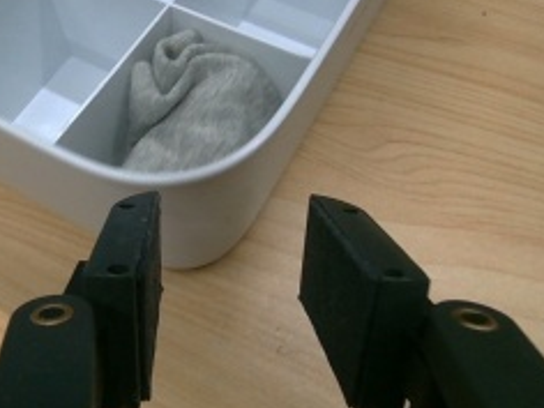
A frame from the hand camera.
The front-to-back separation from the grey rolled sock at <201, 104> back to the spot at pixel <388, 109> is 61 millimeters.
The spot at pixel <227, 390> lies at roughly 170 millimeters from the camera.
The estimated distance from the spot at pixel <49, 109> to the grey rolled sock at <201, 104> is 87 millimeters.
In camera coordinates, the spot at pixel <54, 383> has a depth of 52 millimeters.
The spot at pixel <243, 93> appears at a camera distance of 176 millimeters.
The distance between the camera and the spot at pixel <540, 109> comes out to 241 millimeters.
